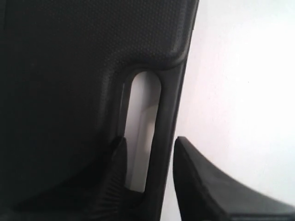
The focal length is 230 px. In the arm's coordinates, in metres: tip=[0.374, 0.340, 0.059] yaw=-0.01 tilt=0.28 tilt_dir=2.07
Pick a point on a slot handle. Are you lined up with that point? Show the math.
Slot handle: at (143, 129)
Where the gripper would land: (155, 146)
Error right in the picture ~ -0.013 m
Error up in the picture ~ 0.002 m
Picture right, in the arm's axes = (cos(yaw), sin(yaw)) = (cos(-0.01), sin(-0.01)) = (1.000, -0.010)
Picture up, in the arm's axes = (-sin(yaw), cos(yaw)) = (0.010, 1.000)
Move = error right * picture right + error up * picture up = -0.013 * (1.000, -0.010) + 0.002 * (0.010, 1.000) = (-0.013, 0.002) m
New position = tip + move = (0.374, 0.340) + (-0.013, 0.002) = (0.361, 0.342) m
Distance to move = sqrt((-0.013)**2 + 0.002**2) = 0.013 m
Lined up (within 0.02 m)? 0.013 < 0.02, so yes
